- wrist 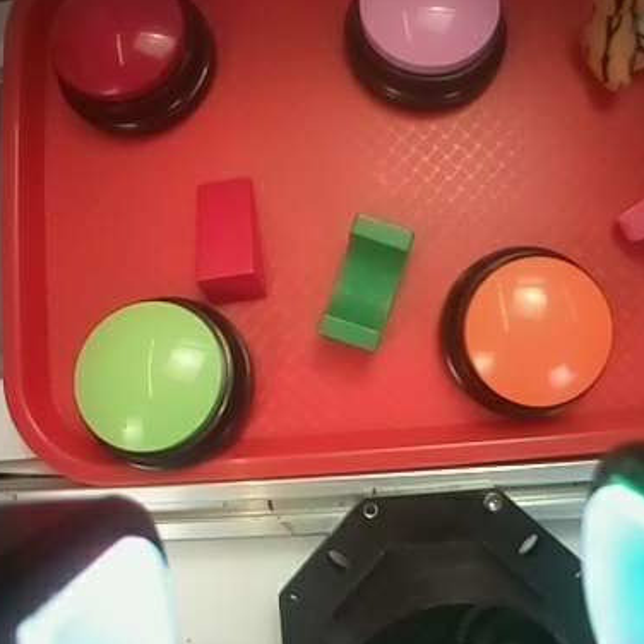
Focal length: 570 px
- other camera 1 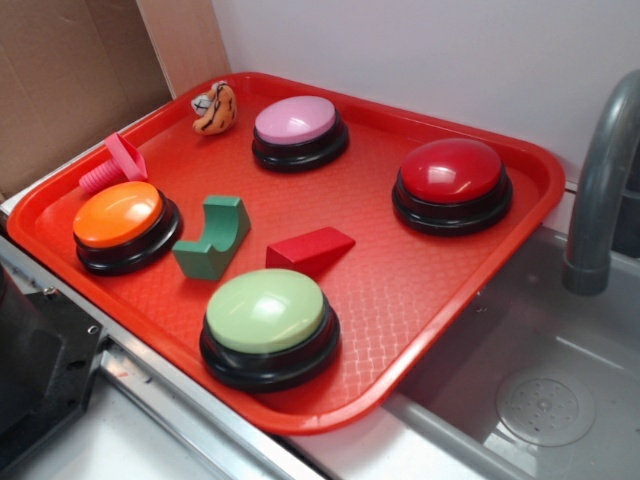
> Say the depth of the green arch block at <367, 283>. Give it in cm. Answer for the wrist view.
28.8
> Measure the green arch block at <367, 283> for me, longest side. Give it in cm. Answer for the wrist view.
6.4
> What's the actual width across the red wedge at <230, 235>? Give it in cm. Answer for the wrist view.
3.1
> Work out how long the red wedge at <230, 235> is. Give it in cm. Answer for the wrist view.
6.4
